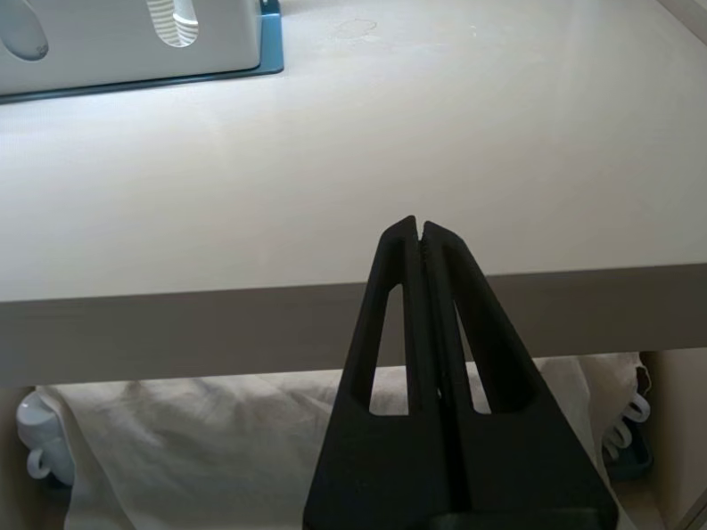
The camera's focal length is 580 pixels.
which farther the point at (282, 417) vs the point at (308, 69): the point at (282, 417)
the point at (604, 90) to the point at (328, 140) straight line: 254 mm
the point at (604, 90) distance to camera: 514 mm
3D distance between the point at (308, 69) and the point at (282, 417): 391 mm
